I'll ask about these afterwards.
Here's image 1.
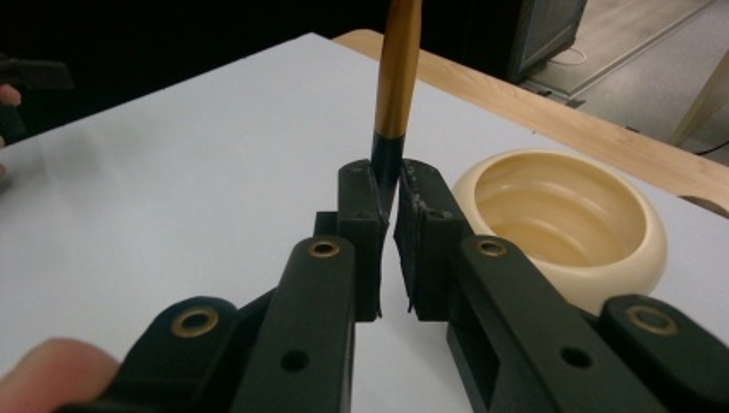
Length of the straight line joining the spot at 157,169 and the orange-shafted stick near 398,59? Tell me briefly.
About 372 mm, straight-line.
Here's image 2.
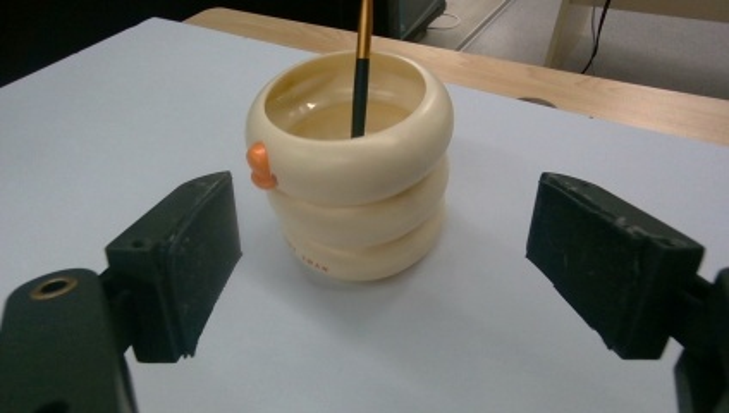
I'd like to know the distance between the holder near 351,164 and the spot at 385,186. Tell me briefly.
About 18 mm apart.
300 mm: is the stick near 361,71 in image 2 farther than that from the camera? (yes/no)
No
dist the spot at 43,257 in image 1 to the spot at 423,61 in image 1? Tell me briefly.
About 496 mm apart.
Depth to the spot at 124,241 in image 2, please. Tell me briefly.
Looks like 68 mm.
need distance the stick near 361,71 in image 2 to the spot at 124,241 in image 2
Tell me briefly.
The distance is about 145 mm.
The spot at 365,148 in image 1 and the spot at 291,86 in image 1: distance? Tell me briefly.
approx 172 mm
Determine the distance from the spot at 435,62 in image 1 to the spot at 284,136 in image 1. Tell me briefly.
Looks like 266 mm.
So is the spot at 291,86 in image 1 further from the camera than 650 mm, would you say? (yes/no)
No
